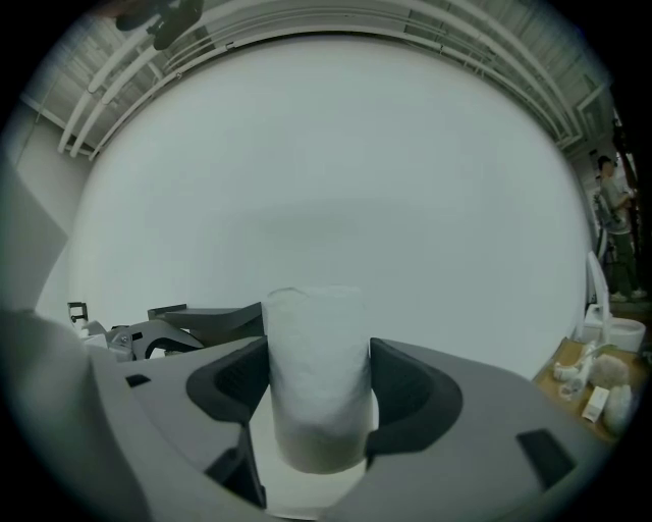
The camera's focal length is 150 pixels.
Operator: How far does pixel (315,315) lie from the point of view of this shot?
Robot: 3.1 inches.
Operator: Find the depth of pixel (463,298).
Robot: 9.0 inches.
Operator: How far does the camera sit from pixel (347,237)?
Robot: 9.2 inches.
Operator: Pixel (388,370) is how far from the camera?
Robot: 2.6 inches.
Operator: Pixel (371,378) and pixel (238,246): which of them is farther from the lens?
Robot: Pixel (238,246).
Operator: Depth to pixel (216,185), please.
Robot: 9.8 inches.
